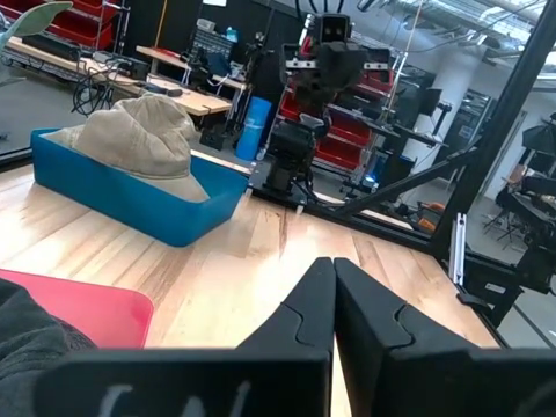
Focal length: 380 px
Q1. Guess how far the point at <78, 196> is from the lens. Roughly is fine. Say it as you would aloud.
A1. Fifty-one centimetres.

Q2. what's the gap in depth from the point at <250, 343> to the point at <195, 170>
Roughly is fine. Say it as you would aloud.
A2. Fifty-eight centimetres.

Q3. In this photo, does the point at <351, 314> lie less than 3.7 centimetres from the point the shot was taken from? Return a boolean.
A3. False

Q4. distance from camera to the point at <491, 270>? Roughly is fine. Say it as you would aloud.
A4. Seventy-eight centimetres.

